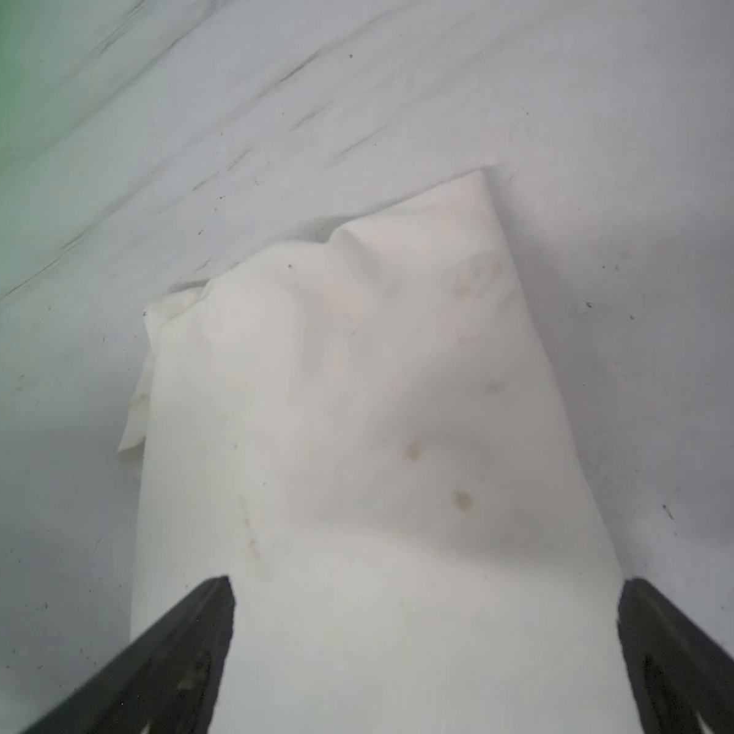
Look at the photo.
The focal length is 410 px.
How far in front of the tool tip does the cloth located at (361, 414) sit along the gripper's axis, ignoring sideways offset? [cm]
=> 10.0 centimetres
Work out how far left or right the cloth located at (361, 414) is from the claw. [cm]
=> 2.7 centimetres to the left
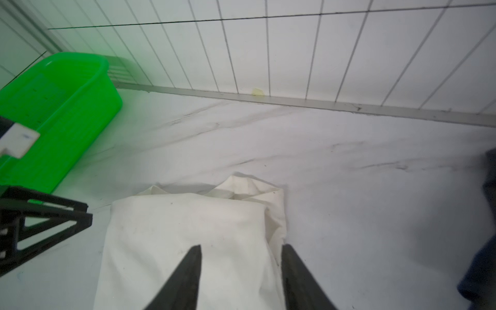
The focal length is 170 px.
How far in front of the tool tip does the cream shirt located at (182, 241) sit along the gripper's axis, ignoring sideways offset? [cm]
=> 12.1 centimetres
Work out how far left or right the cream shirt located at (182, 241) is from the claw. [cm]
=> 8.7 centimetres to the left
